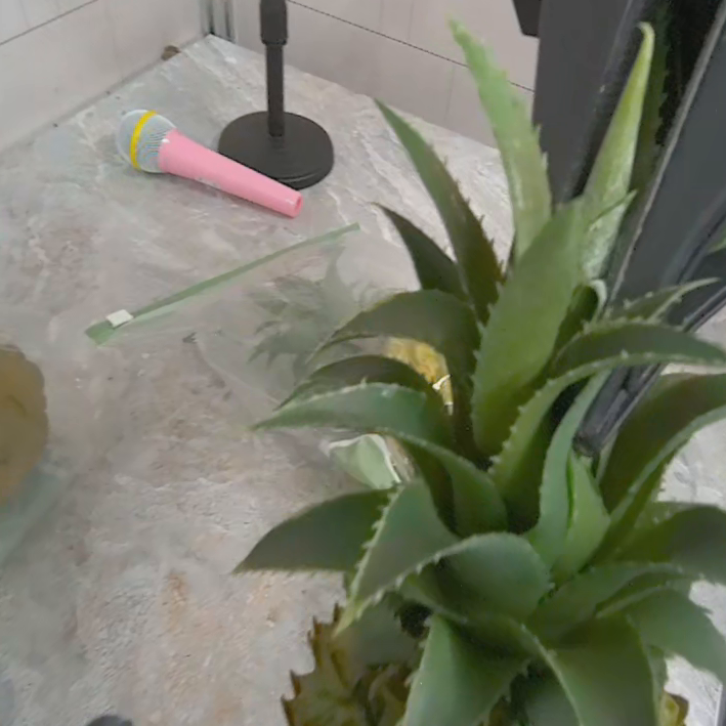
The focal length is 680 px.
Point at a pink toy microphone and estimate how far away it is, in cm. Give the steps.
Position in the image: (157, 147)
Edge pixels: (120, 125), (272, 211)
Span in the image = √((272 - 120)² + (211 - 125)²) = 175 px
Physical span ≈ 14.9 cm
Depth = focal length × physical span / span in the image = 680 × 14.9 / 175 = 57.9 cm
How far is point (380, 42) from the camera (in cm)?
78.7
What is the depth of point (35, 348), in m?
0.490
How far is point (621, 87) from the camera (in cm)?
11.9
